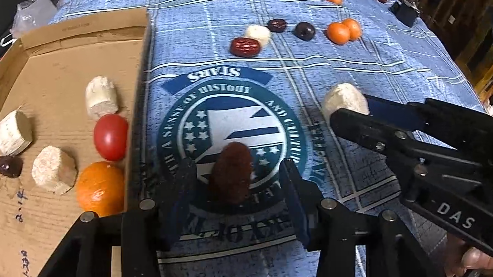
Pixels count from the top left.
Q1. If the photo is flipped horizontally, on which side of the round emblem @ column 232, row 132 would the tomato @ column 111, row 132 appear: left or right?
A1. right

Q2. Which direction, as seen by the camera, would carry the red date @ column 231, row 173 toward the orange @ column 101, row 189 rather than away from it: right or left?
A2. left

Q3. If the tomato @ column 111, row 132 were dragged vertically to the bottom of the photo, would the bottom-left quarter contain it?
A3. yes

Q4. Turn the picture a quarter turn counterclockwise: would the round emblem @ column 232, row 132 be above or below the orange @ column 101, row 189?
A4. above

